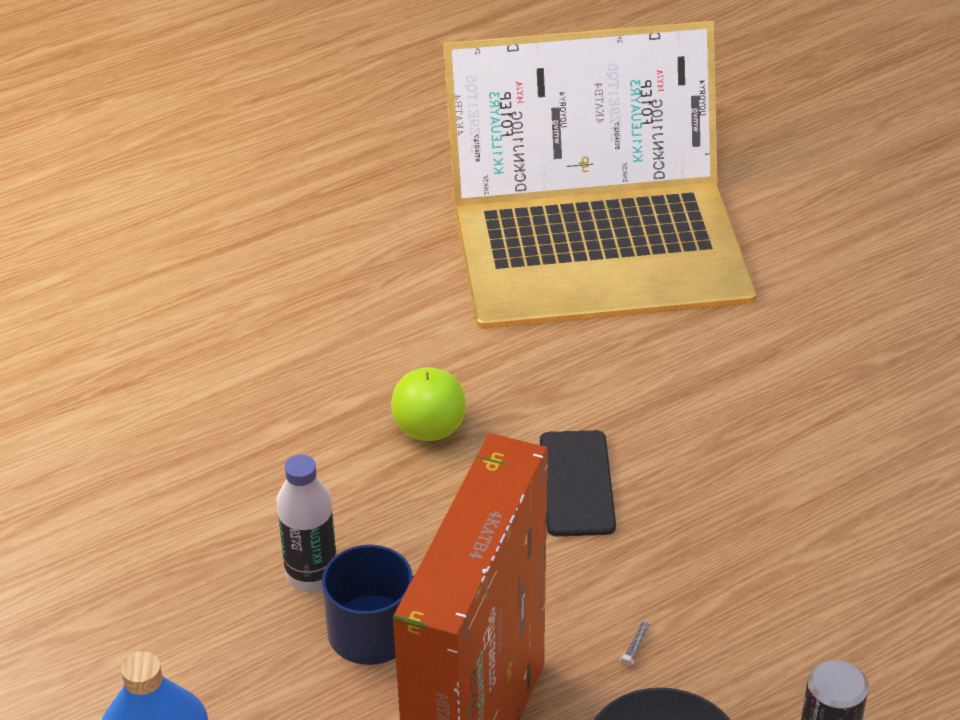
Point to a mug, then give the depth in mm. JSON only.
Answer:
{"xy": [364, 590], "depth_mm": 1937}

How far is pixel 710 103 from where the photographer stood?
93.97 inches

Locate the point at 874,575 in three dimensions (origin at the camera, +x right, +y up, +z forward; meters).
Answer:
(0.400, -0.218, 1.960)

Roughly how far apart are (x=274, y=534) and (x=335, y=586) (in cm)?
13.4

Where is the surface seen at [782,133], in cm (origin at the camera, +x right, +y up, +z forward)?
(39.3, 29.4, 251.5)

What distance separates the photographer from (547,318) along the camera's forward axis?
7.357ft

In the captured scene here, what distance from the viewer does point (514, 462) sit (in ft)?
5.457

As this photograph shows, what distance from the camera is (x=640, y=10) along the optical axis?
2.735 m

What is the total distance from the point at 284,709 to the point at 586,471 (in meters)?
0.427

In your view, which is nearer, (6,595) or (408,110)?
(6,595)

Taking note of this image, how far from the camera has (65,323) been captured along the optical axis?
7.410 feet

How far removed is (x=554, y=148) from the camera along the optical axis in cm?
238.3

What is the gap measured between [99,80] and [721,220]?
876mm

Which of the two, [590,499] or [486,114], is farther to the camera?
[486,114]

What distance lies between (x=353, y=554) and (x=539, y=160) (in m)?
0.685

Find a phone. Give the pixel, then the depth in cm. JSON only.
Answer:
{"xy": [578, 484], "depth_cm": 204.7}

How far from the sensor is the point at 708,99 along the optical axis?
2385 mm

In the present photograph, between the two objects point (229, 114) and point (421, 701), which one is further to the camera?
point (229, 114)

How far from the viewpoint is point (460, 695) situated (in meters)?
1.583
